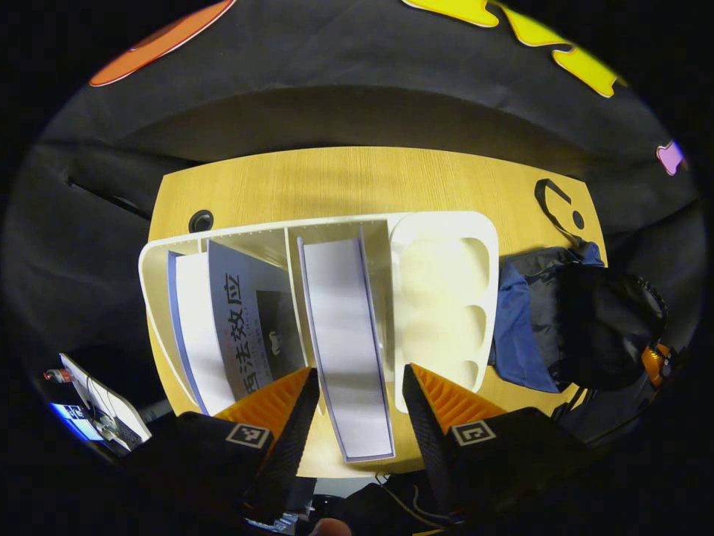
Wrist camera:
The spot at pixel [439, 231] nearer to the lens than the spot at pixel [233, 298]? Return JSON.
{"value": false}

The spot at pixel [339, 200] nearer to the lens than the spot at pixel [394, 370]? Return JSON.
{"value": false}

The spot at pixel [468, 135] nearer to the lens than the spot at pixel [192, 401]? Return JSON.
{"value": false}

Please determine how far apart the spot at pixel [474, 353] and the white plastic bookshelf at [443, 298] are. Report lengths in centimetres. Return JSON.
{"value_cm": 7.8}

